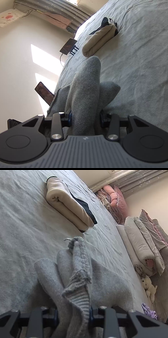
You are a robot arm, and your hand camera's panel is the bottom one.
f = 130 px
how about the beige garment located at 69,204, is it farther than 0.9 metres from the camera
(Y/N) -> N
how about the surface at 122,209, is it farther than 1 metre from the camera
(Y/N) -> Y
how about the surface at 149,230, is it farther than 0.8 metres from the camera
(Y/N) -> Y
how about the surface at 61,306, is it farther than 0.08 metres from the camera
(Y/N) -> Y
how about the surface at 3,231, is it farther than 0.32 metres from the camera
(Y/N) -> N
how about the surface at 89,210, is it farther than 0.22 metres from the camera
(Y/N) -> Y
